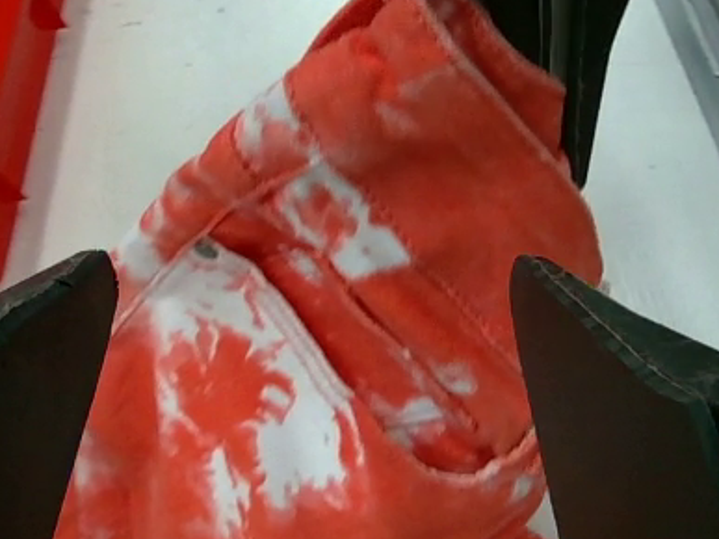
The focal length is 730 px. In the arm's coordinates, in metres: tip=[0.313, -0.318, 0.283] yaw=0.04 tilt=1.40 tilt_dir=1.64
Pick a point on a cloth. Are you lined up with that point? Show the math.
Cloth: at (309, 454)
Where the gripper would land if it went straight down: (352, 359)
Gap right in the image ≈ -0.020 m
Gap up in the image ≈ -0.019 m
Image right, in the arm's axes = (cos(yaw), sin(yaw)) = (cos(0.04), sin(0.04)) = (0.999, 0.040)
Image up, in the arm's axes = (-sin(yaw), cos(yaw)) = (-0.040, 0.999)
Move = gap right × image right + gap up × image up = -0.020 × (0.999, 0.040) + (-0.019) × (-0.040, 0.999) = (-0.019, -0.020) m
Target = tip + move = (0.313, -0.318) + (-0.019, -0.020) = (0.294, -0.338) m
Length of the move = √((-0.019)² + (-0.020)²) = 0.028 m
Lined up (within 0.02 m)? 0.028 ≥ 0.02, so no
